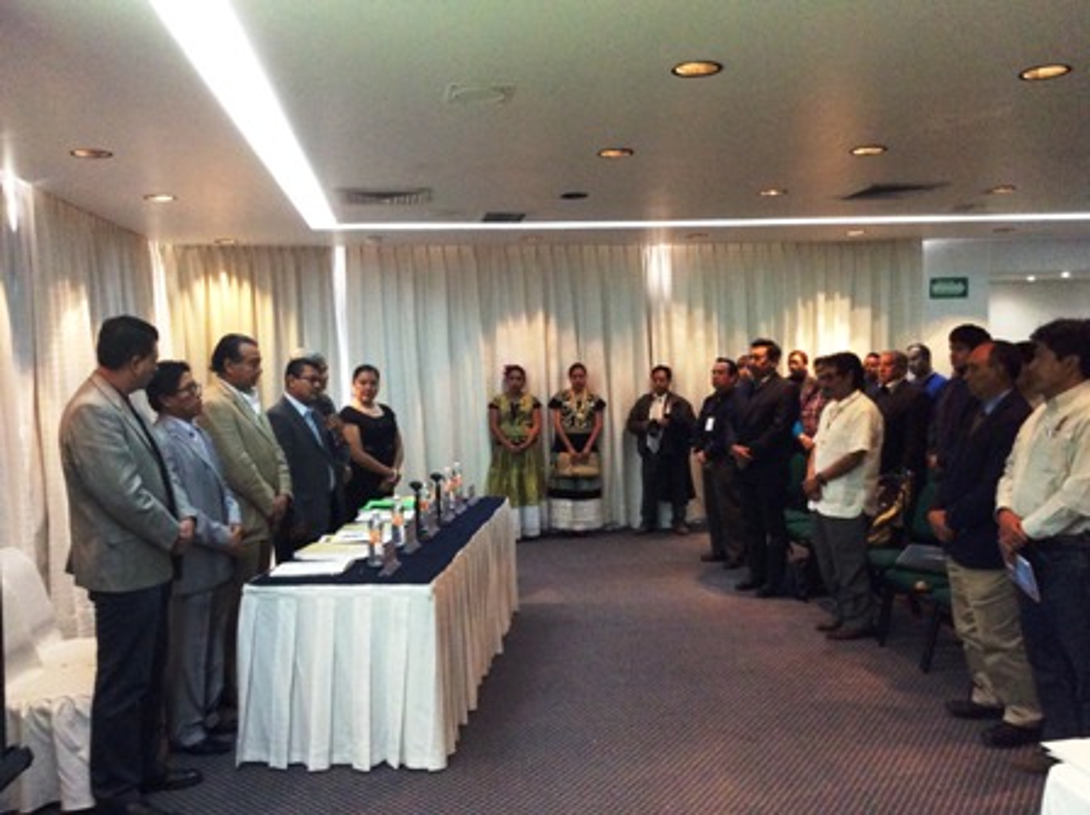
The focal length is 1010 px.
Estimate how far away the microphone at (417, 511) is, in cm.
492.8
